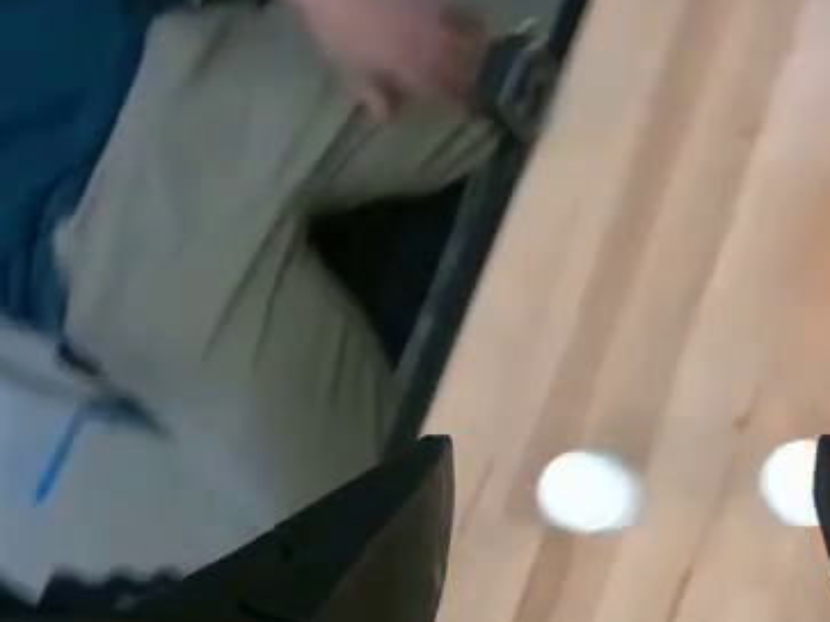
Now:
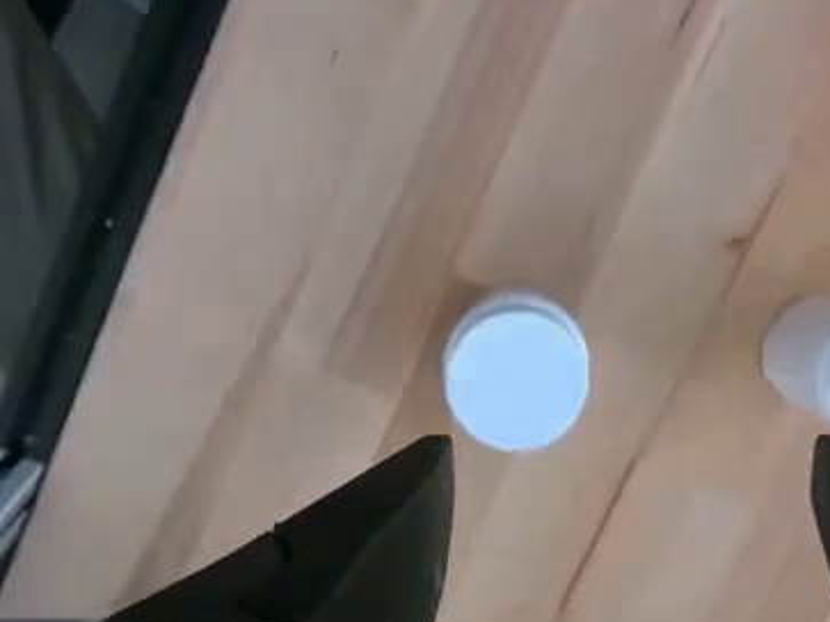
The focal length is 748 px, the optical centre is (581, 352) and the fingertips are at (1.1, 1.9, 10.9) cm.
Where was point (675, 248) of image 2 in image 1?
[702, 431]
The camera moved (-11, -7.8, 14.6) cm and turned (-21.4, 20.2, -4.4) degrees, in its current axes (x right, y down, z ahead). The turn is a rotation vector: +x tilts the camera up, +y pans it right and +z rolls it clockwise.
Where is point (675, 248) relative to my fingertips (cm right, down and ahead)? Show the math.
Same point in image 1: (702, 431)
Lens distortion: small
Without the rotation = (702, 431) rotated by (21.4, -20.2, 4.4) degrees = (437, 142)
Shift in x = 437 - 675 = -238 px
Pixels from centre = 437 - 581 = -144 px
Depth = (focal length × move right - pixels from centre × move ahead) / shift = (748 × (-11) - (-144) × 14.6) / (-238) = (-8228 - (-2102.4)) / (-238) = -6125.6 / (-238) = 25.7 cm
Right of the camera = (x - centre x) × depth / focal length = (675 - 581) × 25.7 / 748 = 3.2 cm
Down from the camera = (y - centre y) × depth / focal length = (248 - 352) × 25.7 / 748 = -3.6 cm
Offset = (right, down, depth) - fingertips = (3.2, -3.6, 25.7) - (1.1, 1.9, 10.9) = (2.1, -5.5, 14.8) cm
Would the fingertips close on that exact spot? no
